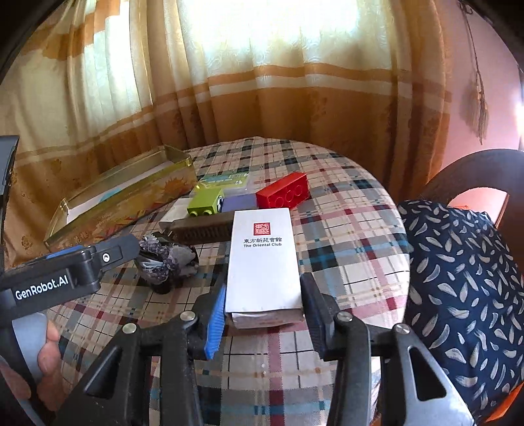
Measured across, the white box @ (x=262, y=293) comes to 4.0 cm.
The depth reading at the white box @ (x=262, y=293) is 10.1 cm.
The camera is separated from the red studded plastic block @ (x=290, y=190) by 21.5 cm.
